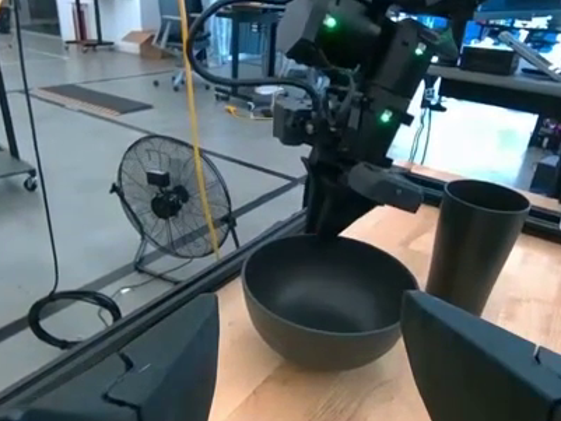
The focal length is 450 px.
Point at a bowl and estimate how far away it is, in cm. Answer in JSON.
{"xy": [325, 286], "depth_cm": 44.9}
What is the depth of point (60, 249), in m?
2.176
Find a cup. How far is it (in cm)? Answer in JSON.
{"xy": [467, 207], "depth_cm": 40.6}
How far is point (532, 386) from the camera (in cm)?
6.2
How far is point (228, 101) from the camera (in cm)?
503.6
